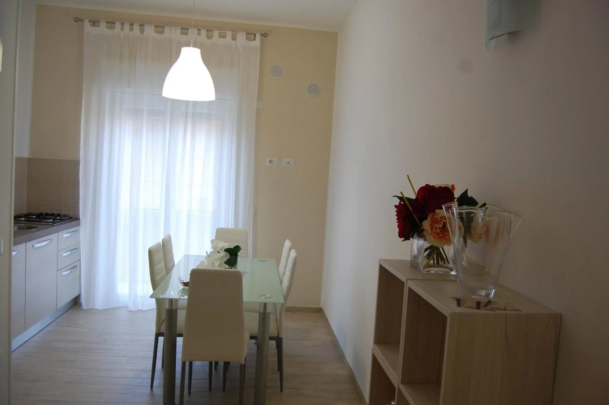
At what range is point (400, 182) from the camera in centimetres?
262

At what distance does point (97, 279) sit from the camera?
4.79 meters

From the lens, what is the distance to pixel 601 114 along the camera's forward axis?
1.07 metres

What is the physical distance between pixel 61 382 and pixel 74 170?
94.4 inches

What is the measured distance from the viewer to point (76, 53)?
471cm

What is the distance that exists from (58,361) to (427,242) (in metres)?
3.23

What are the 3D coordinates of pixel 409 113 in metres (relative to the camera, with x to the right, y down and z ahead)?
(0.60, -0.50, 2.54)

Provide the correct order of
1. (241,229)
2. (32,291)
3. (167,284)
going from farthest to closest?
(241,229) > (32,291) > (167,284)

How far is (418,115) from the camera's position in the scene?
2402mm

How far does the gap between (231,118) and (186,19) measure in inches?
45.9

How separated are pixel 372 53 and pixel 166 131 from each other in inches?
94.6

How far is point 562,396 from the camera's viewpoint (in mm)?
1142

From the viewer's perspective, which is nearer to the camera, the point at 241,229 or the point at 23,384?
the point at 23,384

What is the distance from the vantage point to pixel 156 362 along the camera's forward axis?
3.46 metres

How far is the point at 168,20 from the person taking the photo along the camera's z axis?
4.80m

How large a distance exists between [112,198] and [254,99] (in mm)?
1830

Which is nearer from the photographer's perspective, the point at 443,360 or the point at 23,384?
the point at 443,360

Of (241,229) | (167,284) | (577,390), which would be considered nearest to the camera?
(577,390)

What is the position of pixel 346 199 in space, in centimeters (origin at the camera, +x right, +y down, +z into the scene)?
(38, -3, 410)

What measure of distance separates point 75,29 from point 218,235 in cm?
267

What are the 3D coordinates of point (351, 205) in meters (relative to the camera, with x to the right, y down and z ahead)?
(0.41, 0.03, 3.84)

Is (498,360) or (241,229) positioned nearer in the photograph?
(498,360)

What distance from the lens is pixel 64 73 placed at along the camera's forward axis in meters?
4.71
